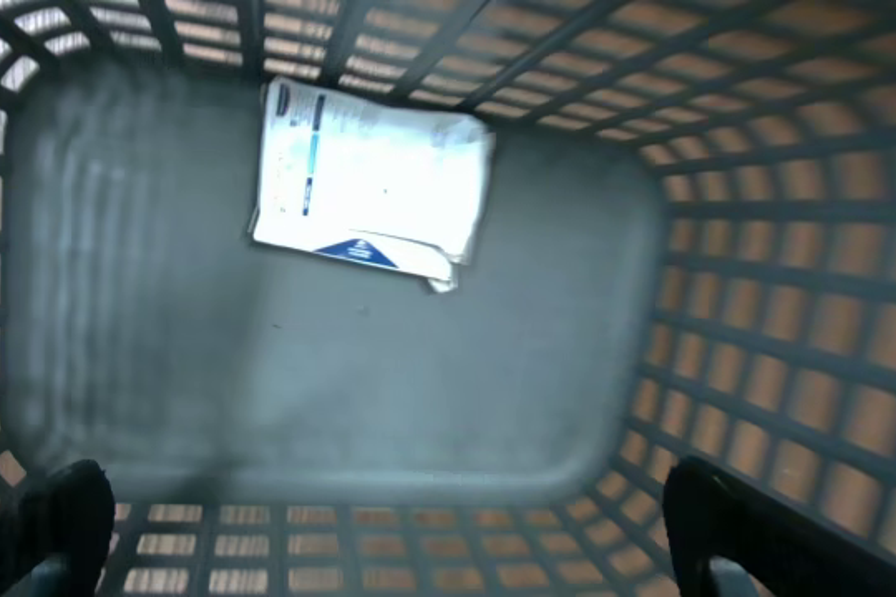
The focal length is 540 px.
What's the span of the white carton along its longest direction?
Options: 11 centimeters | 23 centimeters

11 centimeters

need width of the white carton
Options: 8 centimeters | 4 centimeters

8 centimeters

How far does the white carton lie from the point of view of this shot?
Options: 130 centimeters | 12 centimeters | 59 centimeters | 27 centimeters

27 centimeters

